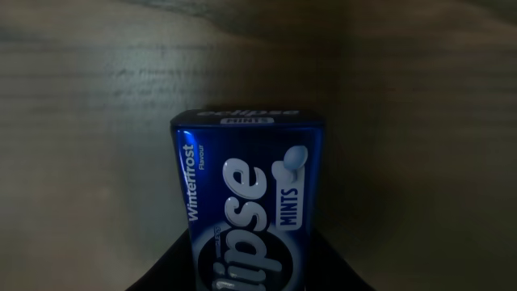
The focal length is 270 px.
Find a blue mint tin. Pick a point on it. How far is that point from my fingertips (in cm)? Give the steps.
Where the fingertips would meet: at (257, 229), depth ~ 9.9 cm
Blue mint tin: at (248, 150), depth ~ 6.6 cm
Forward = object depth - fingertip depth = 6.6 - 9.9 = -3.3 cm
Right of the fingertips ~ -0.2 cm
Down from the fingertips ~ -3.0 cm
Straight-line distance = sqrt(forward**2 + right**2 + down**2) = sqrt((-3.3)**2 + (-0.2)**2 + (-3.0)**2) = 4.5 cm
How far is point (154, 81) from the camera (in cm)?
9.0
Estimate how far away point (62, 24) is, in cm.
8.4
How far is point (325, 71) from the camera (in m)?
0.091
